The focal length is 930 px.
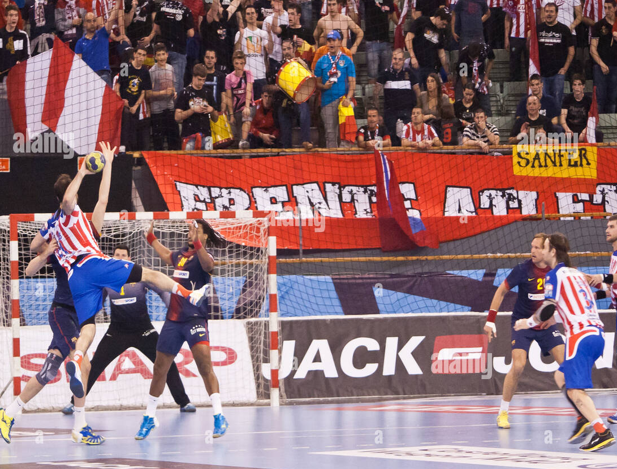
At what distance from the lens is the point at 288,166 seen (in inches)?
649

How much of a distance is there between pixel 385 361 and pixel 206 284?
4.67 meters

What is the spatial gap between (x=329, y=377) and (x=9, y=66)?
8.38m

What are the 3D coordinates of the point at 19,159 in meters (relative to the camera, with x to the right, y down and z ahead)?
(-4.47, -1.16, 14.31)

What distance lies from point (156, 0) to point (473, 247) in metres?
8.25

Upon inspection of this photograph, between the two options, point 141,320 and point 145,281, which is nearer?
point 145,281

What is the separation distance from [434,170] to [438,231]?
1.33m

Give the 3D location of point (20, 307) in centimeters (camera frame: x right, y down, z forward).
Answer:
(-422, 107, 1349)

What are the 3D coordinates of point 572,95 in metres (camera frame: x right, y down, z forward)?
(5.21, -2.74, 18.45)

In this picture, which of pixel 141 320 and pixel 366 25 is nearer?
pixel 141 320

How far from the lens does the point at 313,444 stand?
29.7 feet

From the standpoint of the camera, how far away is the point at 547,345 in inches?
415

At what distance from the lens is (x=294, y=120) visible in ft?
57.0

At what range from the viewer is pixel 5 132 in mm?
15856

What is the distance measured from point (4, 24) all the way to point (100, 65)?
2.27 m

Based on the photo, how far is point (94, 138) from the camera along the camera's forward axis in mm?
15941

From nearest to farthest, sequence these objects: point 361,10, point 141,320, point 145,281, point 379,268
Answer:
point 145,281 → point 141,320 → point 379,268 → point 361,10

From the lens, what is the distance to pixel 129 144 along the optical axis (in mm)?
16596

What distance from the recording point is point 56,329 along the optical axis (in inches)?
393

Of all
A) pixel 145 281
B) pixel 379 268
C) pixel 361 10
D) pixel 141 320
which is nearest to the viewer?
pixel 145 281

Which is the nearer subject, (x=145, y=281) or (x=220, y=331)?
(x=145, y=281)

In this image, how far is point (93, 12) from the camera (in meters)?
17.7

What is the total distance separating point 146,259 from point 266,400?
119 inches
